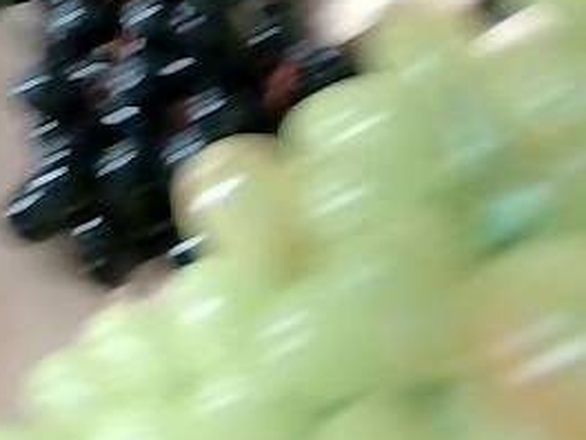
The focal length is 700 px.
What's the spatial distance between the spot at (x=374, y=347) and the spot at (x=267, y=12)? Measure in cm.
12.8 cm.
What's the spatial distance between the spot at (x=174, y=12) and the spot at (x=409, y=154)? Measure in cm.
10.1 cm.
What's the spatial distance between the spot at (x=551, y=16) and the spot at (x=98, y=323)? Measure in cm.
12.4 cm.
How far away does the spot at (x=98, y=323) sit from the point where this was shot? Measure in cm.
18.2 cm.
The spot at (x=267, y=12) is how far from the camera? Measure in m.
0.205 m.
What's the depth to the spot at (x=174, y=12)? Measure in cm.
19.9 cm.
